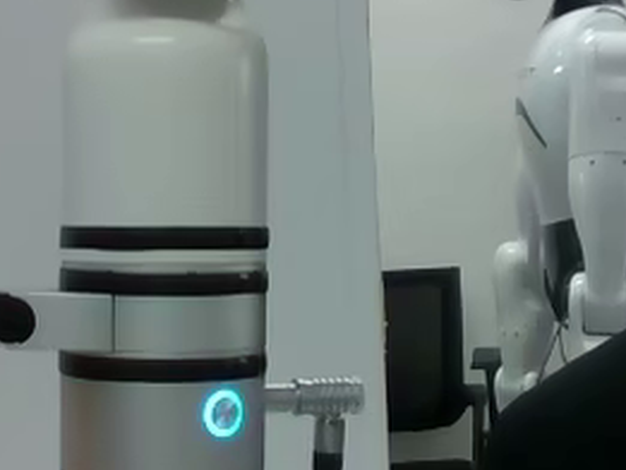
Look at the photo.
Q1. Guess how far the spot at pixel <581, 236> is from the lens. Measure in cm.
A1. 186.1

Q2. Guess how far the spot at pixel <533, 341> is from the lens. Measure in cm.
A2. 227.5

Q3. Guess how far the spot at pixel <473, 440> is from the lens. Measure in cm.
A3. 268.5

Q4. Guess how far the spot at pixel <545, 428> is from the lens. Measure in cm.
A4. 124.2

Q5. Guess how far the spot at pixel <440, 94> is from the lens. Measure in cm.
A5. 260.2

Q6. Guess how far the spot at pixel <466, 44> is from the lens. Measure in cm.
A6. 259.1

